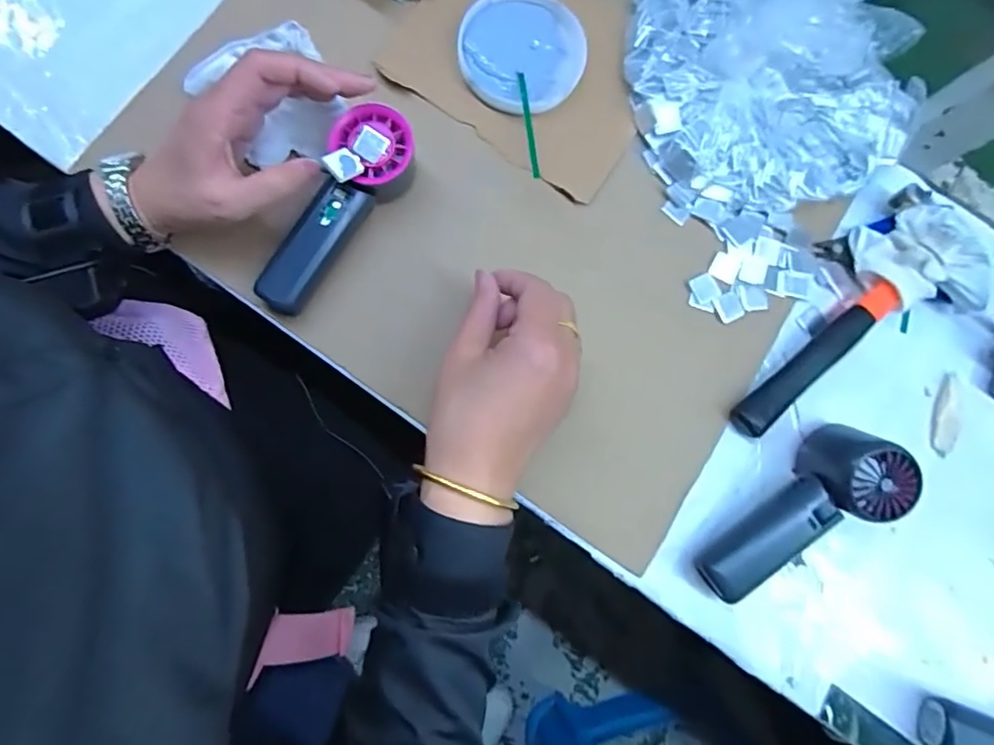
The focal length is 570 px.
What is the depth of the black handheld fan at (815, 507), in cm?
39.1
